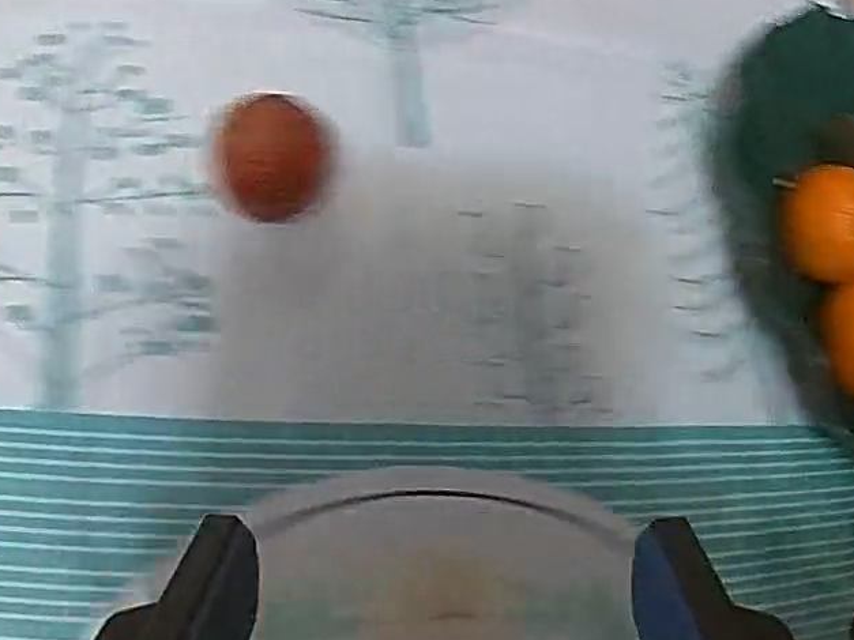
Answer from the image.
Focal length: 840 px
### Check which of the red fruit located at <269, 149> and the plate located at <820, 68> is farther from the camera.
plate

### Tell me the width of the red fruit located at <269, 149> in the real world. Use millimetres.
30

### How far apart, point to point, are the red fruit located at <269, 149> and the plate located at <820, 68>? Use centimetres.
23.3

